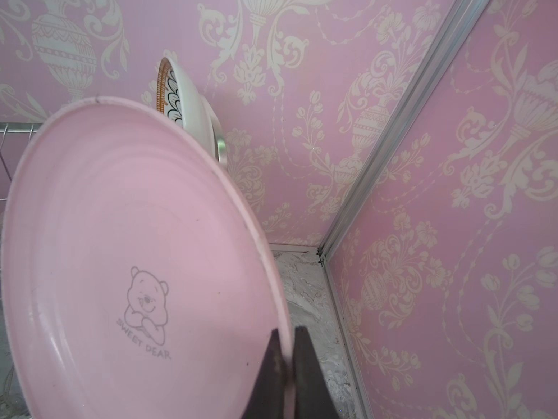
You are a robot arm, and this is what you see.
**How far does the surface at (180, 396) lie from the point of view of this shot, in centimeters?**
13.4 cm

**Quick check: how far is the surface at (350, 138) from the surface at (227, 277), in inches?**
19.6 in

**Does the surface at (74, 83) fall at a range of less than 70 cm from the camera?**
Yes

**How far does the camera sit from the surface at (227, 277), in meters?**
0.115 m

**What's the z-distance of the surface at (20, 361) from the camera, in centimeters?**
15.6 cm

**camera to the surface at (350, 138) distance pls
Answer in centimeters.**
54.0 cm

